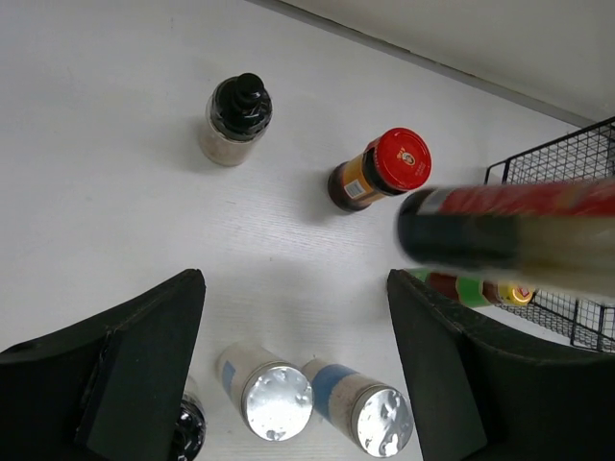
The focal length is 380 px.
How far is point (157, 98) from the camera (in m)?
0.431
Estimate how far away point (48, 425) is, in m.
0.062
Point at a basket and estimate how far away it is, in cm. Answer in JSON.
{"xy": [583, 154], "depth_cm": 70.1}
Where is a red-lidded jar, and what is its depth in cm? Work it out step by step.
Position in the image: (394, 165)
Endpoints: (364, 151), (395, 195)
Apparent size = √((395 − 364)² + (195 − 151)²) = 54 px
True size ≈ 5.6 cm
Depth = focal length × true size ÷ apparent size = 380 × 5.6 ÷ 54 = 39.4 cm
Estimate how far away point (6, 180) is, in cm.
36.9
